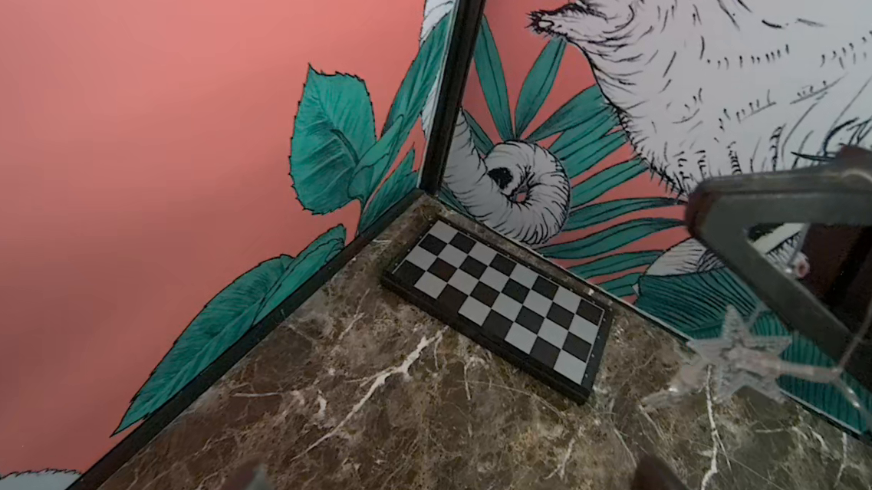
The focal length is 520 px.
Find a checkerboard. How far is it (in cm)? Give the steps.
Location: (530, 318)
Endpoints: (412, 248), (599, 358)
Apparent span = √((599 - 412)² + (358 - 248)²) = 217 px
Physical span ≈ 27.1 cm
Depth = focal length · physical span / apparent span = 520 · 27.1 / 217 = 64.9 cm
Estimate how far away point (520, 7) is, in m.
0.71
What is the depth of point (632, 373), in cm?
65.4
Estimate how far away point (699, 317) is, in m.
0.77
